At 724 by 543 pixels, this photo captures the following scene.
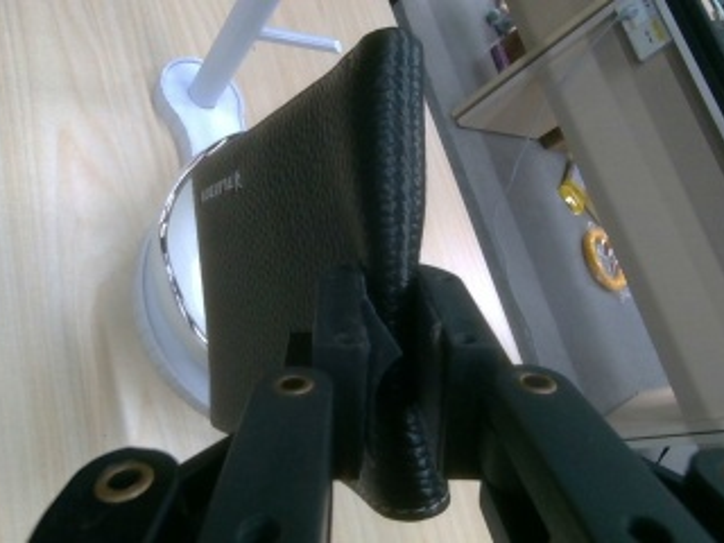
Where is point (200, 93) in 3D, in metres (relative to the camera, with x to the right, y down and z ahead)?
(-0.104, -0.115, 0.311)

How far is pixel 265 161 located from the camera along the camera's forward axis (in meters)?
0.152

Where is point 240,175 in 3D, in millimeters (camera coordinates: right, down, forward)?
(-41, -33, 166)

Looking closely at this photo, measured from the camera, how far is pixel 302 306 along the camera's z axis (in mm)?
133

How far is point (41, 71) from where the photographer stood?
0.897ft

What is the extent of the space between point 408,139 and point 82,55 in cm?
28.5

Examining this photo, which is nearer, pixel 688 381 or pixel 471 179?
pixel 688 381

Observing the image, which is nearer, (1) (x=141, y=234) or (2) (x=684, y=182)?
(1) (x=141, y=234)

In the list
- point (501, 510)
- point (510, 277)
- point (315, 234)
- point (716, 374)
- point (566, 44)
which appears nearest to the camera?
point (501, 510)

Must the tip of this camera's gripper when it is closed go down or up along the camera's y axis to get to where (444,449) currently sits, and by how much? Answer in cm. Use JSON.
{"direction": "down", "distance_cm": 2.2}

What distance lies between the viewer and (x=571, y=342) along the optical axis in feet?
5.824

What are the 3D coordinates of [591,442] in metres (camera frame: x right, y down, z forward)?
(0.027, 0.020, 0.059)

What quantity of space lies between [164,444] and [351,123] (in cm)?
21.2

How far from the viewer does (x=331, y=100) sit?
0.370ft

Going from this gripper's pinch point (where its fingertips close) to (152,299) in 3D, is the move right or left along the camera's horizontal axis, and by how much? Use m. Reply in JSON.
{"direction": "left", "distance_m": 0.115}

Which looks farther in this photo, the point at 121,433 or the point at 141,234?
the point at 141,234

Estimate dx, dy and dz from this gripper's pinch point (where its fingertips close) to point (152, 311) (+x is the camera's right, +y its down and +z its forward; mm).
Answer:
(-114, 14, 141)

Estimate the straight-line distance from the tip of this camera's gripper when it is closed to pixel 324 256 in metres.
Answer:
0.017

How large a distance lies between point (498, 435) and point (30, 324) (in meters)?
0.240

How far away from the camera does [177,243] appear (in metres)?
0.222

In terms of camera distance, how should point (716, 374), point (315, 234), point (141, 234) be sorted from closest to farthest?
1. point (315, 234)
2. point (141, 234)
3. point (716, 374)

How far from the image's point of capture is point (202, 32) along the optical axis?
360mm

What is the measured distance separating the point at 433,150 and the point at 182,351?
33.5 centimetres

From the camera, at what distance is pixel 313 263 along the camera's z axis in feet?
0.412

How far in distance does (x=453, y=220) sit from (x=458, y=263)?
4.5cm

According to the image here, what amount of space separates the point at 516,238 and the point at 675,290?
1.810 feet

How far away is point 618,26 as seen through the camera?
1.387 metres
